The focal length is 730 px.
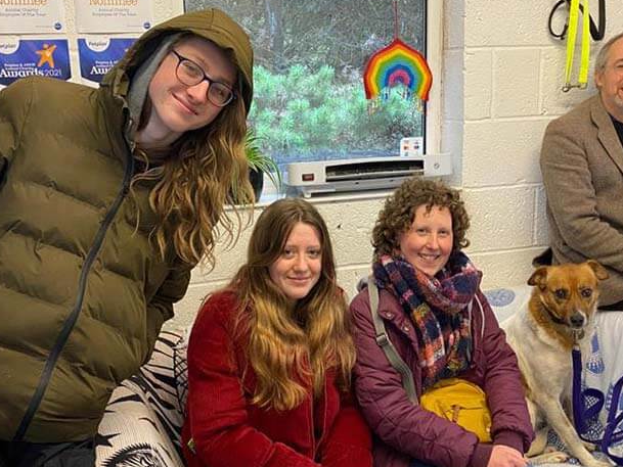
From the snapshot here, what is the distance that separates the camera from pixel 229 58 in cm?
139

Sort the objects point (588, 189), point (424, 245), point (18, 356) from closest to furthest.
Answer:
point (18, 356) → point (424, 245) → point (588, 189)

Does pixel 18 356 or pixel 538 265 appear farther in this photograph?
pixel 538 265

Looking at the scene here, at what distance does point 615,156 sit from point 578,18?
53cm

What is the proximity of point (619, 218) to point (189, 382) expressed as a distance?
1512 mm

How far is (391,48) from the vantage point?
253 cm

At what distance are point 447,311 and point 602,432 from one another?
68 centimetres

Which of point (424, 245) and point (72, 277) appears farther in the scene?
point (424, 245)

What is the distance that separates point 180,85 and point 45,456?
721 millimetres

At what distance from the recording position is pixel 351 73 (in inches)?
100

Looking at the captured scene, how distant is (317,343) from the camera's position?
1.66 meters

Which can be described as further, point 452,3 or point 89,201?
point 452,3

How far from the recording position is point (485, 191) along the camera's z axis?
252cm

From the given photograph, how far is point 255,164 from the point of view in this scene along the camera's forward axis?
2288 mm

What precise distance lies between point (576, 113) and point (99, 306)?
5.74ft

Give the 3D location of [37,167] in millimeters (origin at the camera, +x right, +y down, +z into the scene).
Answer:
(-499, -121, 1355)

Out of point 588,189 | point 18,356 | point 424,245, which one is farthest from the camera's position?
point 588,189

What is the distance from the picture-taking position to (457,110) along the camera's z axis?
2.49 meters

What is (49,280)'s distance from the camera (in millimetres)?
1314

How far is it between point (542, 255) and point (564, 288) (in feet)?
2.13

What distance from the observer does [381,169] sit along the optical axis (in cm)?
244

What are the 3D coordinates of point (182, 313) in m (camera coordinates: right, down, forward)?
(-0.40, 0.25, 2.31)

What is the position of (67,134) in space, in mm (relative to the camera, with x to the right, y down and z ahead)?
(-457, -186, 1389)
